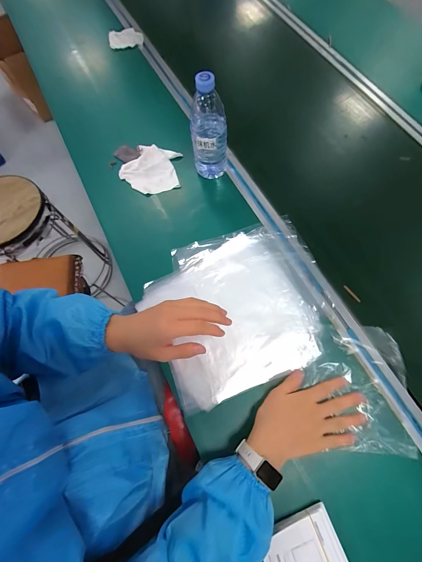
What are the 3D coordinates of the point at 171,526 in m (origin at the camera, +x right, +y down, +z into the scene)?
(-0.049, 0.311, 0.341)

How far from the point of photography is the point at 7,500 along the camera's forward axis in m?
0.22

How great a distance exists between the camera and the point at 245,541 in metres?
0.31

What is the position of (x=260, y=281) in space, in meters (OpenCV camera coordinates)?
(0.095, 0.001, 0.503)

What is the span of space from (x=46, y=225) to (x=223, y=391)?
2.734 feet

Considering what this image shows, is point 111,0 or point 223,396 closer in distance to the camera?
point 223,396

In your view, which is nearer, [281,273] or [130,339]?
[130,339]

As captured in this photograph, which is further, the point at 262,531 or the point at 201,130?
the point at 201,130

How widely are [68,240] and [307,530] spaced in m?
1.43

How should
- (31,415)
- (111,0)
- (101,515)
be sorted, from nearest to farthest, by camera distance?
(31,415) < (101,515) < (111,0)

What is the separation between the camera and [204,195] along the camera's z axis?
59.8cm

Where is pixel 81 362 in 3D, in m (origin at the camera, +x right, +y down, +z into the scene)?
(-0.189, 0.121, 0.406)

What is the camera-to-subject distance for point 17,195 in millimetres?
934

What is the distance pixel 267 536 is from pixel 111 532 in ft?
0.69

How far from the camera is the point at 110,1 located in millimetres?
880

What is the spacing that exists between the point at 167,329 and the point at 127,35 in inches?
36.00

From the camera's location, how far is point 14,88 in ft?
5.34

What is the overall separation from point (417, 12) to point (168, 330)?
212.0 centimetres

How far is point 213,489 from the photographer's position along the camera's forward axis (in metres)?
0.32

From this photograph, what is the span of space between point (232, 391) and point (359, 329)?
0.25m

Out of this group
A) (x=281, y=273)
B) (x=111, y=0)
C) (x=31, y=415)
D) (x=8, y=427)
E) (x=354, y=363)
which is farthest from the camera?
(x=111, y=0)

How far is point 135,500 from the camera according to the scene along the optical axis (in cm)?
39.7

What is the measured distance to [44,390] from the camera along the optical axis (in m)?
0.42
